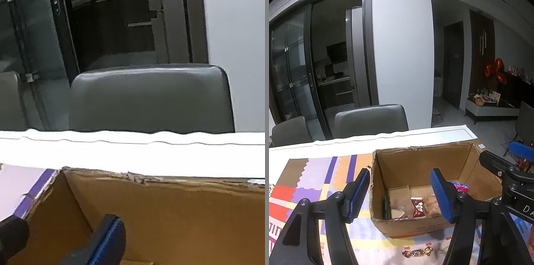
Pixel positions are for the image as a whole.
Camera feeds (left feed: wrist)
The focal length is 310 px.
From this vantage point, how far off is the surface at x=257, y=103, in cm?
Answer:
Close to 128.8 cm.
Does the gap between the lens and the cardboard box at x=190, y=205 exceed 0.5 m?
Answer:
nope
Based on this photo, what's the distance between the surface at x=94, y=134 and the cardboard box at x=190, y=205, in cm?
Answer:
Around 43.5 cm.
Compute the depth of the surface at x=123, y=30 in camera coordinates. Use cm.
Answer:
Its depth is about 339.9 cm.
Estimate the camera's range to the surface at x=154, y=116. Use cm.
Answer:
64.1 cm or so.
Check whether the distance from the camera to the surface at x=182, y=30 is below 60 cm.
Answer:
nope
